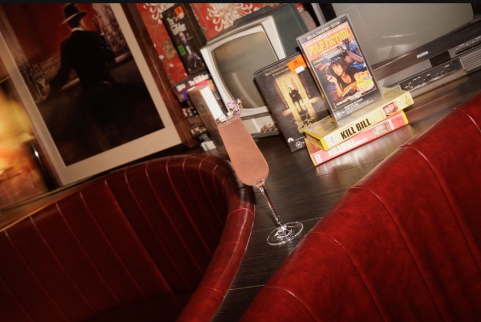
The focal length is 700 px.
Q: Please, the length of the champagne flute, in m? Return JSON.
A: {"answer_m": 0.24}
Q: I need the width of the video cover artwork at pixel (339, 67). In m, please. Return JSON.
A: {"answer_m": 0.11}
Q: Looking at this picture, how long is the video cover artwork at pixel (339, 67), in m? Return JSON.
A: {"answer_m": 0.18}
